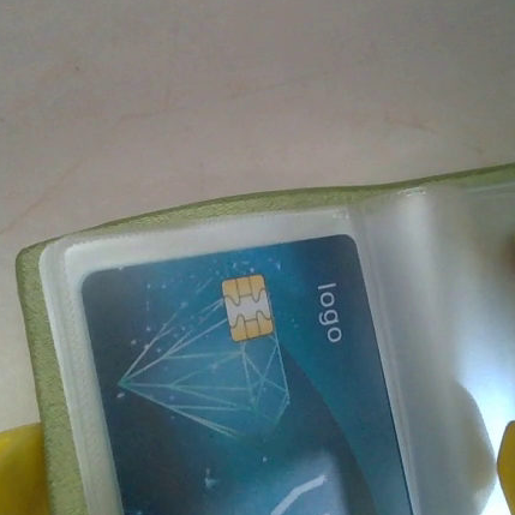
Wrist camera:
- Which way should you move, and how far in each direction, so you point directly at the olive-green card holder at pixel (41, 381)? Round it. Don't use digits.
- Left four centimetres / up two centimetres.
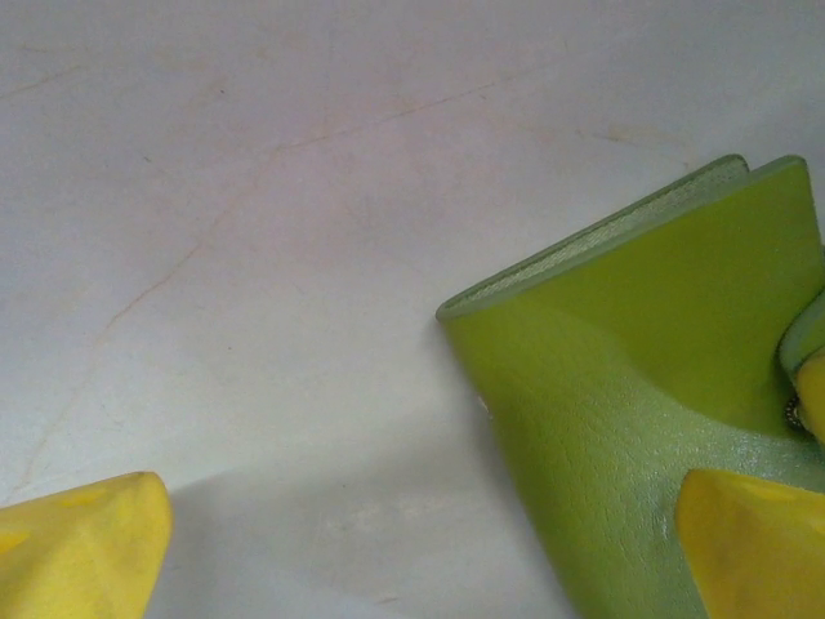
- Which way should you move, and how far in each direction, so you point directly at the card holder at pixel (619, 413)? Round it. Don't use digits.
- Right four centimetres / up one centimetre.
